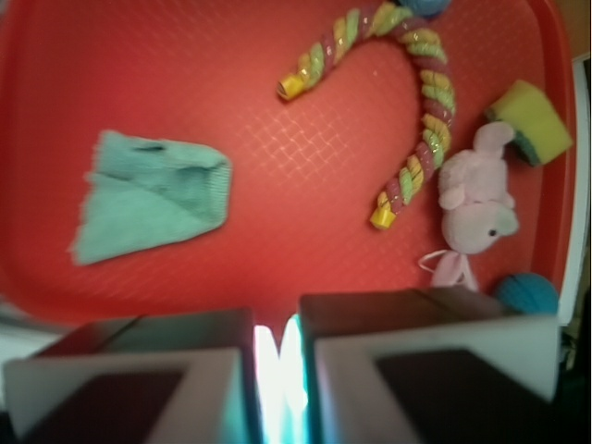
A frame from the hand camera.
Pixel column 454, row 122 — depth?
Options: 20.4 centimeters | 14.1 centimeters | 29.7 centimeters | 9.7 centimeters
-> 20.4 centimeters
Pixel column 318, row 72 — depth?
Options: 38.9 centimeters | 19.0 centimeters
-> 19.0 centimeters
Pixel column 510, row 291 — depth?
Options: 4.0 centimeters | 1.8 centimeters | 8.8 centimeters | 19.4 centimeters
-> 19.4 centimeters
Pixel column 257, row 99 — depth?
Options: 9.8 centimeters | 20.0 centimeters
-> 20.0 centimeters
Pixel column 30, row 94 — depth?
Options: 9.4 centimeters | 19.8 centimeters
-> 19.8 centimeters
